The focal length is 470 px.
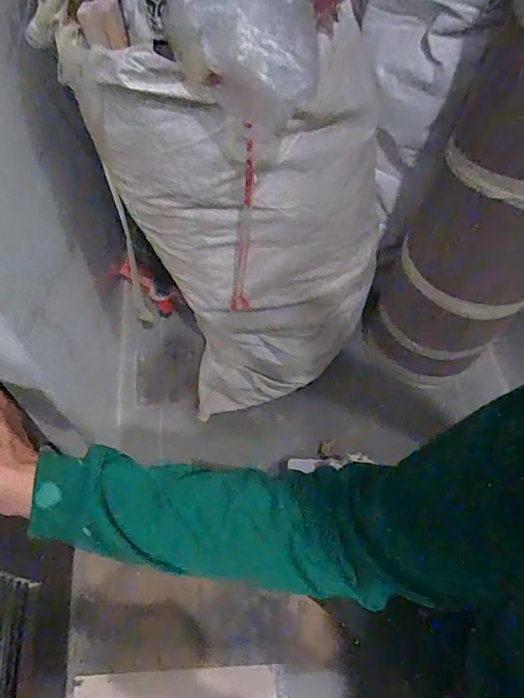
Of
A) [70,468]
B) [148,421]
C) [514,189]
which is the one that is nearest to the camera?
[70,468]

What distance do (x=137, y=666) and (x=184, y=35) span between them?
768 millimetres

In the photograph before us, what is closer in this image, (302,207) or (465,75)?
(302,207)

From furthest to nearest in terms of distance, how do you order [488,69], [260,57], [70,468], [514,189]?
[488,69]
[514,189]
[260,57]
[70,468]

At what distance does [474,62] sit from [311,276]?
325 millimetres

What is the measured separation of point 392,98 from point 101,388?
25.41 inches

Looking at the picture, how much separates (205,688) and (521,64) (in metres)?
0.95

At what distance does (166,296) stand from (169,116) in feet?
1.73

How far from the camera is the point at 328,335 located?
84.7 centimetres

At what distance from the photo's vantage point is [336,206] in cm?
66.7

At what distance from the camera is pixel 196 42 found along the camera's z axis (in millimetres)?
391

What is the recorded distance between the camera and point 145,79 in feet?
1.39

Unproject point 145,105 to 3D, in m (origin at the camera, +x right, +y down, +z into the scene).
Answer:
(-0.111, -0.222, 0.453)

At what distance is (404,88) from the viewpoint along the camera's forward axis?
702 millimetres

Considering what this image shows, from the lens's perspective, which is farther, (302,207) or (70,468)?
(302,207)

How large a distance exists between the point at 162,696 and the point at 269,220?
0.68 m

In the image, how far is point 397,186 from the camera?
2.824ft

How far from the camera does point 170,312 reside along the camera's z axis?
3.253ft

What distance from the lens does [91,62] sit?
1.422 feet

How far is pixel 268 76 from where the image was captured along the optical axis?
0.39m

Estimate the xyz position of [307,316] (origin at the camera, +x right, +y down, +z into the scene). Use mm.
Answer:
(70, -48, 797)

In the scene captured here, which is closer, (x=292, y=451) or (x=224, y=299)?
(x=224, y=299)

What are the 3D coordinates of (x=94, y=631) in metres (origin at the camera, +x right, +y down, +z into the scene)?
(-0.255, 0.429, 0.648)
